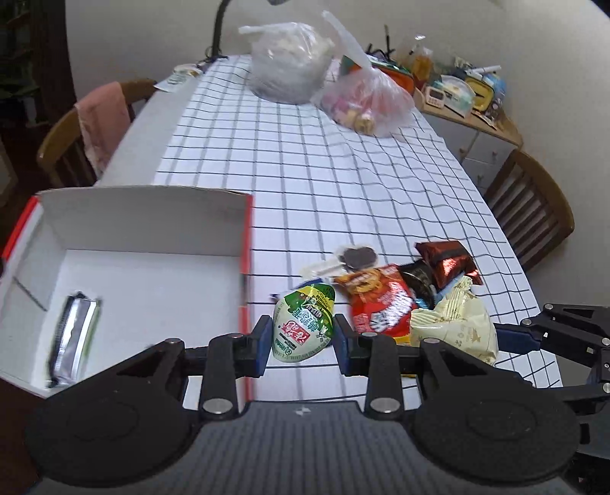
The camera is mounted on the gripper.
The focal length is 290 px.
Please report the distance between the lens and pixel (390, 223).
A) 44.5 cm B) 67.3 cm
A) 44.5 cm

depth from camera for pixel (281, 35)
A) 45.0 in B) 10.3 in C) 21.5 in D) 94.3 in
C) 21.5 in

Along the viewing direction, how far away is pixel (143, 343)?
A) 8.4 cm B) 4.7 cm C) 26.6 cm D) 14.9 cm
C) 26.6 cm

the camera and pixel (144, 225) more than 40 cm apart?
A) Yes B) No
B) No

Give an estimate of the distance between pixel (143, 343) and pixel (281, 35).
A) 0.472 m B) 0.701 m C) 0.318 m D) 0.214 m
B) 0.701 m

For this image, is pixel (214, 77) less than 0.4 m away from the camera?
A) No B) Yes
A) No

